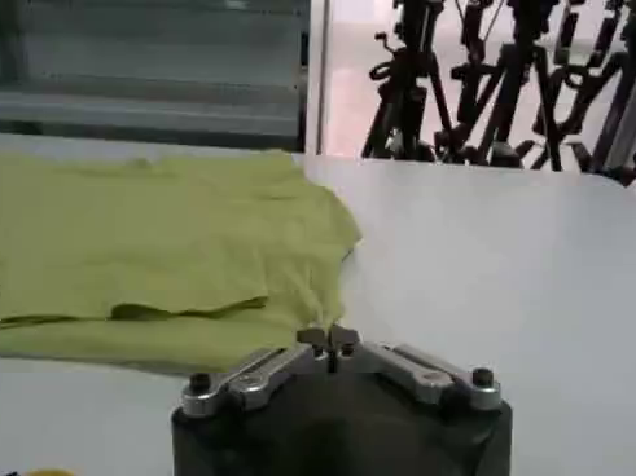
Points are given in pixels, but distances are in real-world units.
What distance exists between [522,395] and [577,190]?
0.362 m

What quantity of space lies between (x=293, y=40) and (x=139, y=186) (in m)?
0.951

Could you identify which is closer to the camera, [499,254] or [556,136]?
[499,254]

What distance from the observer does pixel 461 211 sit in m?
0.417

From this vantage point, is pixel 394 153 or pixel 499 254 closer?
pixel 499 254

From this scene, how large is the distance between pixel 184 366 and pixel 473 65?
1004 mm

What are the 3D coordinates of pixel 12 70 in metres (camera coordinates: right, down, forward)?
(-0.918, -0.502, 1.280)

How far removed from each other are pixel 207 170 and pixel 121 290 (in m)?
0.236

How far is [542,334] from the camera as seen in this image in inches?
10.17

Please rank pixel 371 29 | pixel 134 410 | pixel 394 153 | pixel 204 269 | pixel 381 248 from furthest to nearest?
1. pixel 371 29
2. pixel 394 153
3. pixel 381 248
4. pixel 204 269
5. pixel 134 410

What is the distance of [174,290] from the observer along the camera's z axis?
0.878ft

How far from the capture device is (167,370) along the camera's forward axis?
21.7 cm

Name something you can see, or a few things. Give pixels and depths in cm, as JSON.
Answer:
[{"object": "shirt", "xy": [118, 246], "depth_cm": 31.9}]

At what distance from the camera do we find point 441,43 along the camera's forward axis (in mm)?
1305

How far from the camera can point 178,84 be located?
1.256 meters

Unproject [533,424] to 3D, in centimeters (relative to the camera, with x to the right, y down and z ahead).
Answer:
(10.1, 8.8, 19.8)

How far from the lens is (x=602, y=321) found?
272 mm

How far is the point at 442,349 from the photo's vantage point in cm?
24.1
